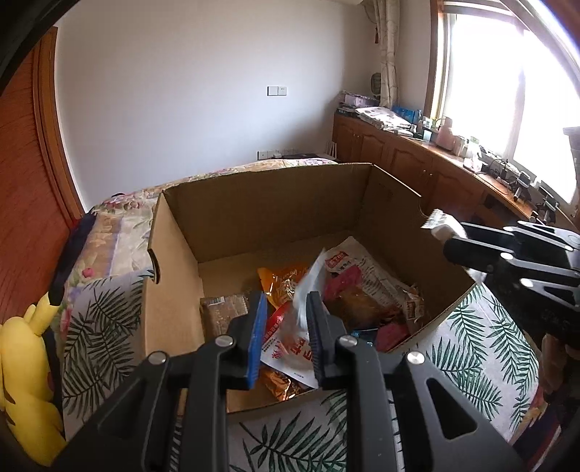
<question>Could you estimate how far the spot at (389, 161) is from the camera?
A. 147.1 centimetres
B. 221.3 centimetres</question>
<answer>A</answer>
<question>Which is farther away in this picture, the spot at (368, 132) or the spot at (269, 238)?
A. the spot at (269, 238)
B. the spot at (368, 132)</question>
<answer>B</answer>
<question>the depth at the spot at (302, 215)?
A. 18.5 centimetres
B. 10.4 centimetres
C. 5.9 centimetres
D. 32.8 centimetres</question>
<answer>D</answer>
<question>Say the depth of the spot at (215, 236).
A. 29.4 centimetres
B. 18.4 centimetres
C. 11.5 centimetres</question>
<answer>A</answer>
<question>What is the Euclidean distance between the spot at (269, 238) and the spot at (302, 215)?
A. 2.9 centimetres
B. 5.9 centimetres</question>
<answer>B</answer>
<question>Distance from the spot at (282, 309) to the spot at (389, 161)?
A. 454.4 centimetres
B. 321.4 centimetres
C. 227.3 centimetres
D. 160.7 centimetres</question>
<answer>D</answer>
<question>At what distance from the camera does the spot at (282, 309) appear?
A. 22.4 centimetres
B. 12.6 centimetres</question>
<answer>A</answer>
